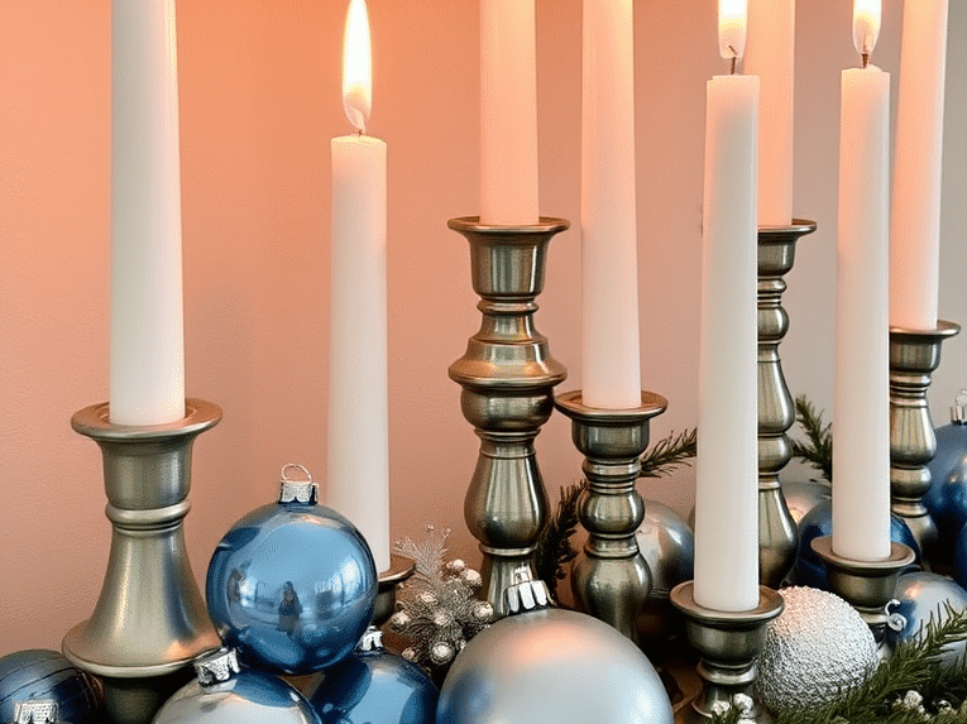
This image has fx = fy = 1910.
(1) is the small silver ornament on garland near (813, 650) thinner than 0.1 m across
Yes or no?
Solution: Yes.
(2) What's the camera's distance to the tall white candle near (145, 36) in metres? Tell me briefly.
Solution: I'd estimate 0.622 m.
